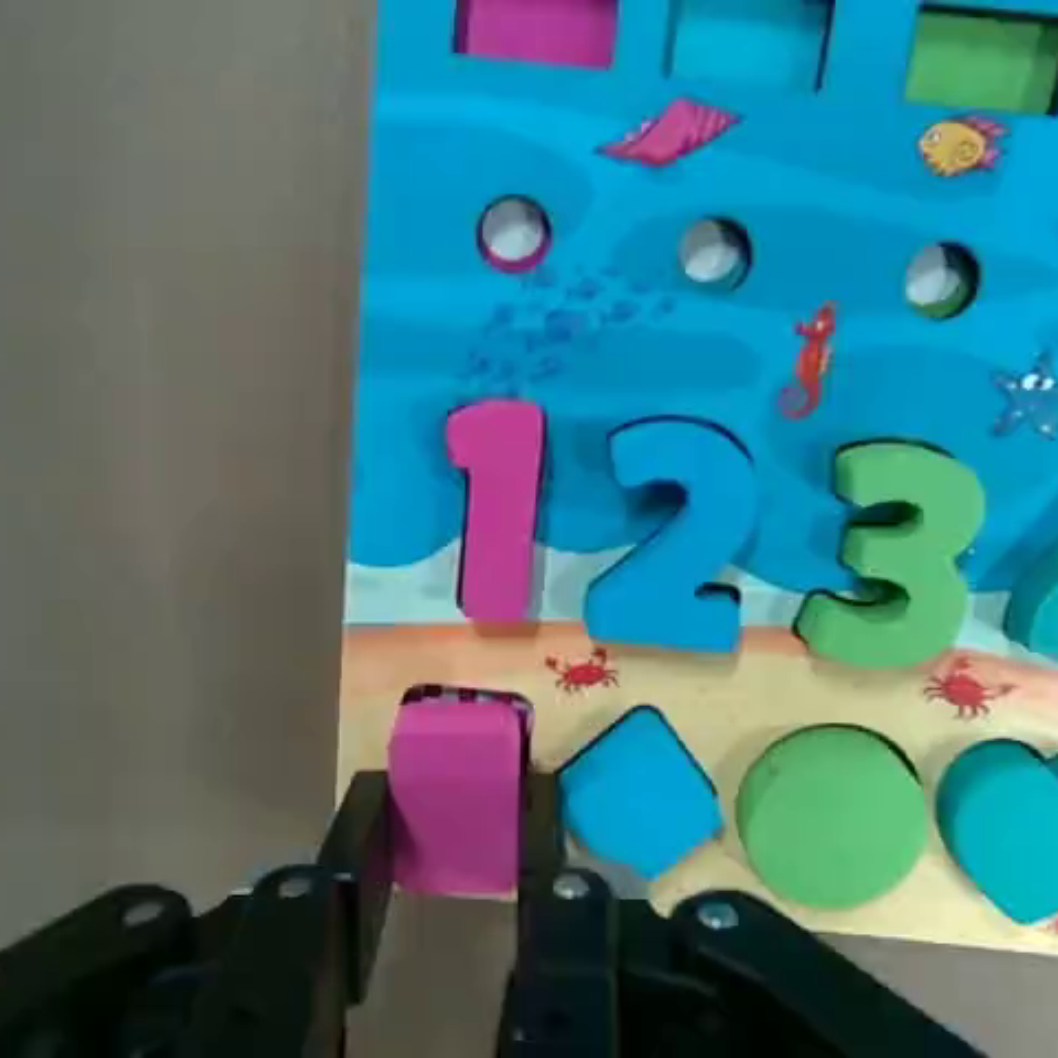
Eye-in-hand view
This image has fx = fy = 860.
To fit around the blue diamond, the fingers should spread 3 centimetres.
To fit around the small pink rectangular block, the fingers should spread 2 centimetres.
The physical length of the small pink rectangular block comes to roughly 4 centimetres.
